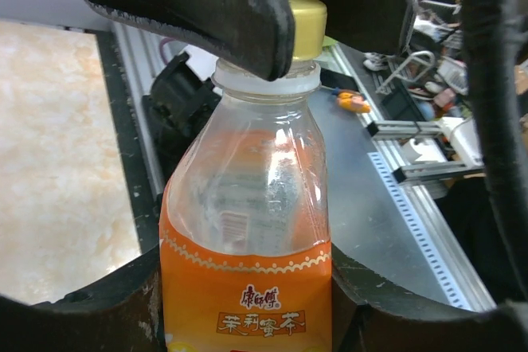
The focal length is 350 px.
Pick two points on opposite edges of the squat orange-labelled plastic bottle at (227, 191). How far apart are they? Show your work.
Real size ≈ 4.7 cm
Edges: (166, 191), (326, 191)
Size in pixels = 326 − 166 = 160 px
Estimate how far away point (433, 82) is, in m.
2.62
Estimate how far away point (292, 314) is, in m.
0.09
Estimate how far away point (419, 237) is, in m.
0.68
